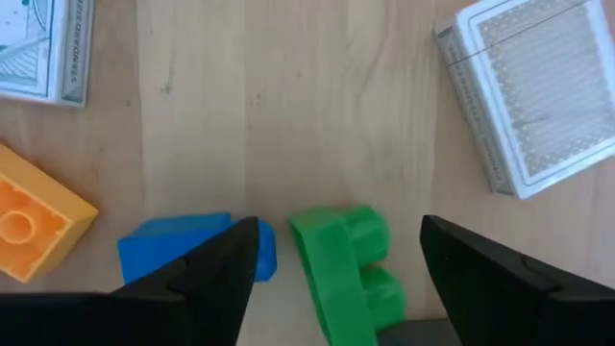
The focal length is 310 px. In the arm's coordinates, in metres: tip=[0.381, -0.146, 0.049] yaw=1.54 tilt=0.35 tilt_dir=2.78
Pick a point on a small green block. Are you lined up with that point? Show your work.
Small green block: at (348, 269)
Where the gripper would land: (330, 220)
Offset right in the picture: about 0.008 m
Offset up in the picture: about -0.020 m
Picture right, in the arm's axes = (cos(yaw), sin(yaw)) = (cos(1.54), sin(1.54)) = (0.031, 1.000)
Picture up, in the arm's axes = (-sin(yaw), cos(yaw)) = (-1.000, 0.031)
Move = offset right * picture right + offset up * picture up = 0.008 * (0.031, 1.000) + (-0.020) * (-1.000, 0.031) = (0.020, 0.007) m
New position = tip + move = (0.381, -0.146) + (0.020, 0.007) = (0.401, -0.139) m
Length of the move = sqrt(0.020^2 + 0.007^2) = 0.021 m
Lined up (within 0.02 m)? 0.021 >= 0.02, so no
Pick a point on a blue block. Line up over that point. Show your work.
Blue block: at (178, 244)
Where the gripper would land: (330, 220)
Offset right in the picture: about -0.059 m
Offset up in the picture: about -0.009 m
Picture right, in the arm's axes = (cos(yaw), sin(yaw)) = (cos(1.54), sin(1.54)) = (0.031, 1.000)
Picture up, in the arm's axes = (-sin(yaw), cos(yaw)) = (-1.000, 0.031)
Move = offset right * picture right + offset up * picture up = -0.059 * (0.031, 1.000) + (-0.009) * (-1.000, 0.031) = (0.007, -0.059) m
New position = tip + move = (0.381, -0.146) + (0.007, -0.059) = (0.388, -0.205) m
Length of the move = sqrt(0.007^2 + (-0.059)^2) = 0.059 m
Already lined up (within 0.02 m)? 0.059 >= 0.02, so no
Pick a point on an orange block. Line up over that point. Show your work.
Orange block: at (35, 226)
Where the gripper would land: (330, 220)
Offset right in the picture: about -0.115 m
Offset up in the picture: about -0.003 m
Picture right, in the arm's axes = (cos(yaw), sin(yaw)) = (cos(1.54), sin(1.54)) = (0.031, 1.000)
Picture up, in the arm's axes = (-sin(yaw), cos(yaw)) = (-1.000, 0.031)
Move = offset right * picture right + offset up * picture up = -0.115 * (0.031, 1.000) + (-0.003) * (-1.000, 0.031) = (-0.001, -0.115) m
New position = tip + move = (0.381, -0.146) + (-0.001, -0.115) = (0.380, -0.261) m
Length of the move = sqrt((-0.001)^2 + (-0.115)^2) = 0.115 m
Already lined up (within 0.02 m)? 0.115 >= 0.02, so no
